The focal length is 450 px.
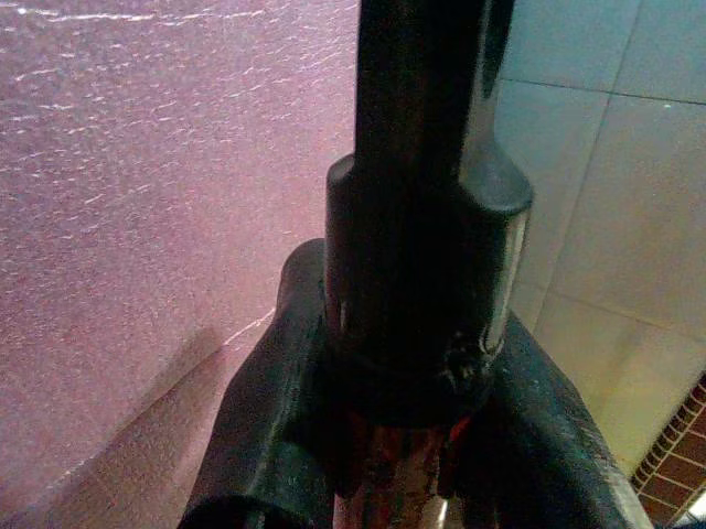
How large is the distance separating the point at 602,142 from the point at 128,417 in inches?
17.02

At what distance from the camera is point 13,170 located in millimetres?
80

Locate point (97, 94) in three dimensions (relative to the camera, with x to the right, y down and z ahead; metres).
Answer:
(-0.051, -0.034, 0.088)

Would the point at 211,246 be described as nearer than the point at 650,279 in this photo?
Yes

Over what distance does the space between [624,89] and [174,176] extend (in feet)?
1.32

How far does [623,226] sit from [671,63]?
14.9cm

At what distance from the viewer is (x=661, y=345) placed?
1.580 ft

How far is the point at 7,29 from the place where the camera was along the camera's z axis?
0.07 m

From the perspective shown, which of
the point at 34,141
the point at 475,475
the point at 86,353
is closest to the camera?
the point at 475,475

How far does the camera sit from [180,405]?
13.8 cm

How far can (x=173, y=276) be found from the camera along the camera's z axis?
4.67 inches

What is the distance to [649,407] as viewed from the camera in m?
0.53

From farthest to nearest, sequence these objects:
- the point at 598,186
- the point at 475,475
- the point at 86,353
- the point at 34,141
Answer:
the point at 598,186 > the point at 86,353 > the point at 34,141 > the point at 475,475

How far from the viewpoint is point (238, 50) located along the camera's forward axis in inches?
4.36

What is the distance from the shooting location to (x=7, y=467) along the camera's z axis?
0.10 meters

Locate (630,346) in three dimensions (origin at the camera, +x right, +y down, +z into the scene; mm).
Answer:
(311, 92, 502)

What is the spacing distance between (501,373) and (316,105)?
4.37 inches

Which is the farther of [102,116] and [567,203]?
[567,203]

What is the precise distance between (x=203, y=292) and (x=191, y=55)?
63 mm

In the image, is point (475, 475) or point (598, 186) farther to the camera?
point (598, 186)

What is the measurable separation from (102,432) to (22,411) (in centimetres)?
2.4

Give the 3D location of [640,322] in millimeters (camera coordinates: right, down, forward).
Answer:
(308, 61, 480)

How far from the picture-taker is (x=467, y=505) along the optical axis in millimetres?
60
